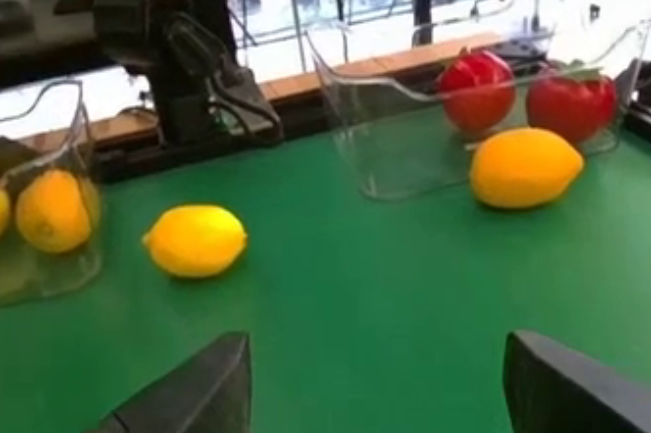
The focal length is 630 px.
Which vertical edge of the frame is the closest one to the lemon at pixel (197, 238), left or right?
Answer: Left
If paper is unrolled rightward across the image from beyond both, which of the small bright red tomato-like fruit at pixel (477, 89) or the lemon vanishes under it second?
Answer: The small bright red tomato-like fruit
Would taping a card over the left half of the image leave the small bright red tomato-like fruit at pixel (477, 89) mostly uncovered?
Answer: Yes
